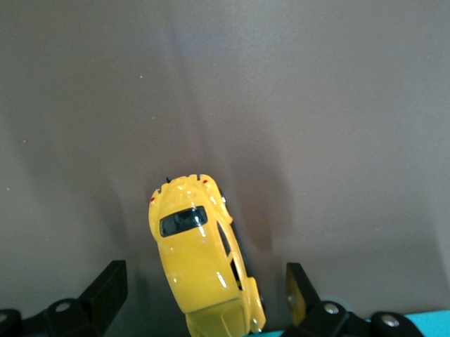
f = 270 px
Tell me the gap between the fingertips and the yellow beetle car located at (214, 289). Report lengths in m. 0.022 meters.
